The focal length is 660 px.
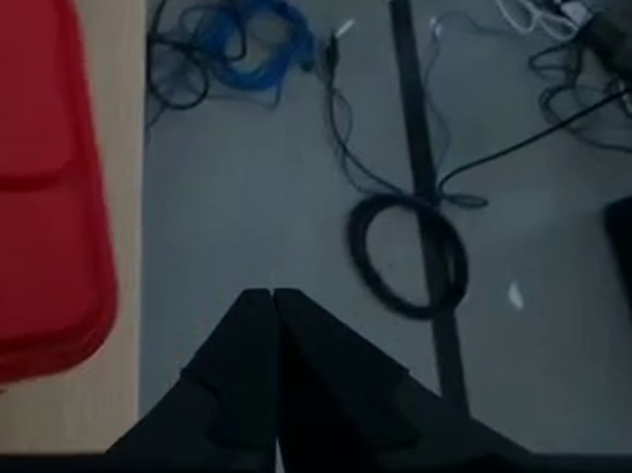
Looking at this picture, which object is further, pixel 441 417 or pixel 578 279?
pixel 578 279

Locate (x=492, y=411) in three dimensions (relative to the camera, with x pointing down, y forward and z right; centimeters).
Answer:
(36.6, 148.9, 36.3)

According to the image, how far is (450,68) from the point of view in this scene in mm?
1734

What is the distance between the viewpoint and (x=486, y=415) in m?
1.475

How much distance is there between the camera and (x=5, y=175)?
0.283 ft

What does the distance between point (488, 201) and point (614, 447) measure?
2.048 feet

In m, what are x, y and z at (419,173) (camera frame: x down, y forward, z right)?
(-0.145, 1.569, 0.229)

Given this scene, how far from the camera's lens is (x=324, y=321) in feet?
0.304

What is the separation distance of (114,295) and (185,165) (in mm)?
1182

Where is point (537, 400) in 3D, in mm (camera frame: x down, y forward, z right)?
(359, 1566, 475)

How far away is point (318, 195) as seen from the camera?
4.580ft

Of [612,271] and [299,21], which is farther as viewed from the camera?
[612,271]

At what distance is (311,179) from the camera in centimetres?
140.1

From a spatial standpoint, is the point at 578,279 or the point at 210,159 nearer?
the point at 210,159

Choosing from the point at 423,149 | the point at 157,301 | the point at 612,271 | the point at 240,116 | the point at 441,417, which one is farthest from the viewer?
the point at 612,271

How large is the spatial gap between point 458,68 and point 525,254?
497mm

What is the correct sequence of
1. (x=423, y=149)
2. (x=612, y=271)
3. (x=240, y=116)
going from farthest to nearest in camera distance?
(x=612, y=271) → (x=423, y=149) → (x=240, y=116)

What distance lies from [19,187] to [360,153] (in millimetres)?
1421

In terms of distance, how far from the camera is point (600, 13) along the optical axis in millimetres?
2141

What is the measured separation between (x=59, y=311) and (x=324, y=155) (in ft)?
4.469

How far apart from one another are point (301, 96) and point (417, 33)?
44.0 centimetres

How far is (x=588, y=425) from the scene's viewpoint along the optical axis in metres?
1.631

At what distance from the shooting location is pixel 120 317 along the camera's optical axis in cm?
16.8
